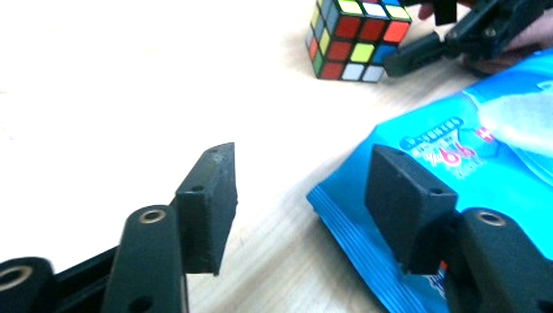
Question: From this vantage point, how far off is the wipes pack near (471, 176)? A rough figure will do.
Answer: 0.10 m

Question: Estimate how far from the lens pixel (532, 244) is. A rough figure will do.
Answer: 0.06 m

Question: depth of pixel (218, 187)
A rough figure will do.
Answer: 0.08 m

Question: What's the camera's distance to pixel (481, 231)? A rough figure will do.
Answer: 0.06 m

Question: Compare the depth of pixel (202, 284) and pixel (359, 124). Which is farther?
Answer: pixel (359, 124)

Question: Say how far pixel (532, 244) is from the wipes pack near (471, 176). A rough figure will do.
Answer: 0.05 m

